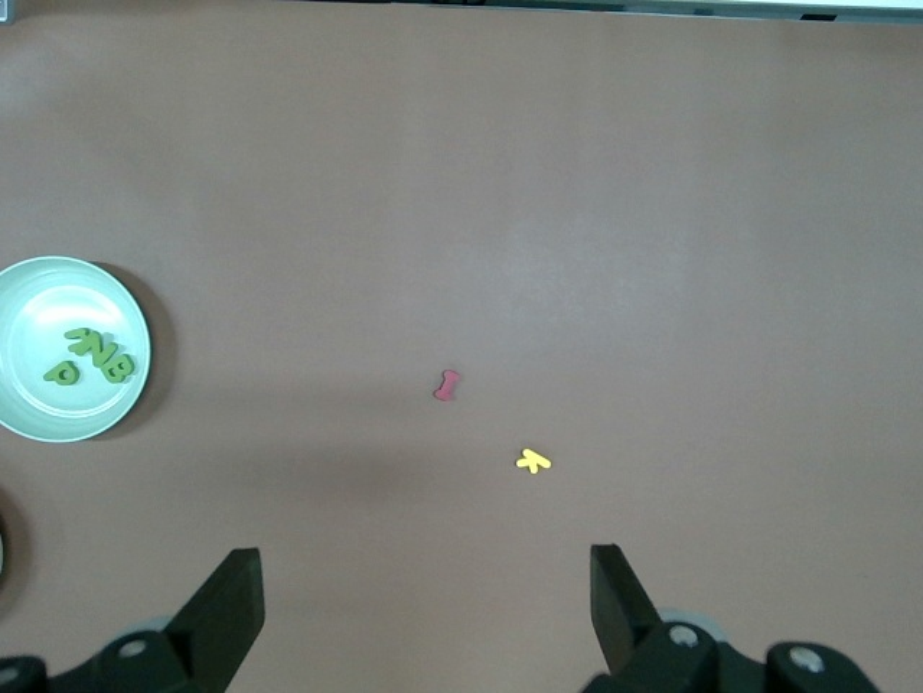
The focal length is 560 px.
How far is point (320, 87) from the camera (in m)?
0.60
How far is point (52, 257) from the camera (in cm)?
57.3
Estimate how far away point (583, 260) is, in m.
0.61
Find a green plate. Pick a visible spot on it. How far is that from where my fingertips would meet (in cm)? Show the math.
Where the fingertips would meet: pixel (428, 552), depth ≈ 16.4 cm
Green plate: pixel (52, 296), depth ≈ 59.7 cm
Forward = object depth - fingertip depth = 59.7 - 16.4 = 43.3 cm
Right of the fingertips ≈ -43.5 cm
Down from the fingertips ≈ -11.6 cm
Distance = sqrt(forward^2 + right^2 + down^2) = sqrt(43.3^2 + (-43.5)^2 + (-11.6)^2) = 62.5 cm
